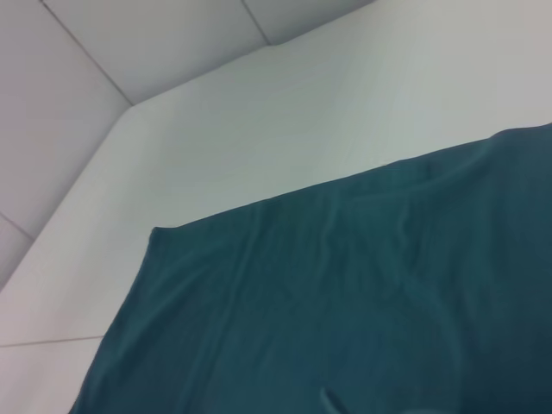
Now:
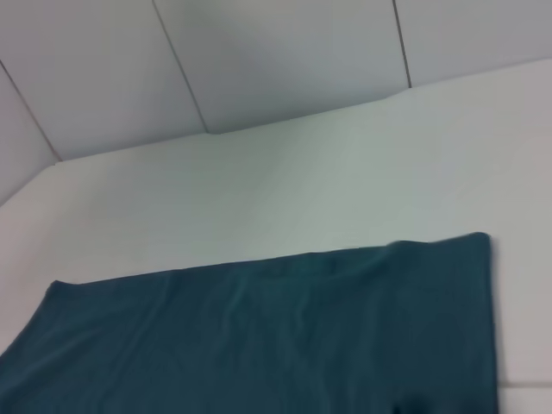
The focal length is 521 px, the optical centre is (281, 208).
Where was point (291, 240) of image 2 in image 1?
[377, 149]
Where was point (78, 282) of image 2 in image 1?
[175, 225]
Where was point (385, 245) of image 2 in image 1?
[488, 137]
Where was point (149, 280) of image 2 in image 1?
[241, 214]
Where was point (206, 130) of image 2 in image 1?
[266, 43]
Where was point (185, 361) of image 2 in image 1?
[291, 292]
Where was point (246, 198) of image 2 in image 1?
[321, 111]
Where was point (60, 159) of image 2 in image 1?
[132, 103]
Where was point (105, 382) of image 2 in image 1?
[220, 320]
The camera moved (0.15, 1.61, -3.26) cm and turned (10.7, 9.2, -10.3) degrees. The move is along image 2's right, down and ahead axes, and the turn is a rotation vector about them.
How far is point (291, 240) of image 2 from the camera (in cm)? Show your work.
In image 1: (377, 149)
Lens distortion: small
With the camera's turn undone = (377, 149) rotated by (-10.7, -9.2, 10.3) degrees = (293, 257)
Shift in y = 257 - 240 = 17 px
Pixels from centre = 257 - 208 = 49 px
Depth = (focal length × move down - pixels from centre × move ahead) / shift = (521 × 1.61 - 49 × (-3.26)) / 17 = (838.81 - (-159.74)) / 17 = 998.55 / 17 = 58.7 cm
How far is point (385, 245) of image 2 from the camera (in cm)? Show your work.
In image 1: (488, 137)
Lens distortion: small
With the camera's turn undone = (488, 137) rotated by (-10.7, -9.2, 10.3) degrees = (396, 264)
Shift in y = 264 - 245 = 19 px
Pixels from centre = 264 - 208 = 56 px
Depth = (focal length × move down - pixels from centre × move ahead) / shift = (521 × 1.61 - 56 × (-3.26)) / 19 = (838.81 - (-182.56)) / 19 = 1021.37 / 19 = 53.8 cm
